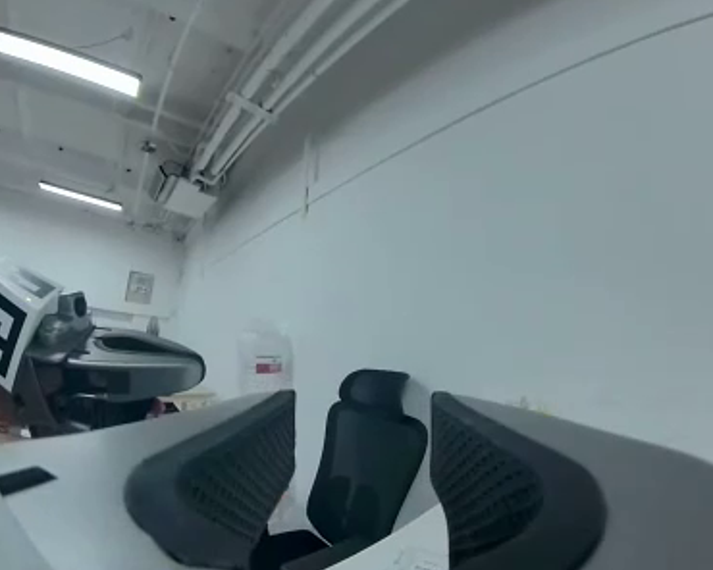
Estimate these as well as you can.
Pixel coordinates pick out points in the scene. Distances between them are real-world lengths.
range the point at (x=315, y=37) to the point at (x=409, y=309): 141.8 cm
the point at (x=409, y=262) camera range: 114.7 cm
the point at (x=315, y=37) observed depth: 118.0 cm
lens-to-point at (x=164, y=247) distance: 470.4 cm
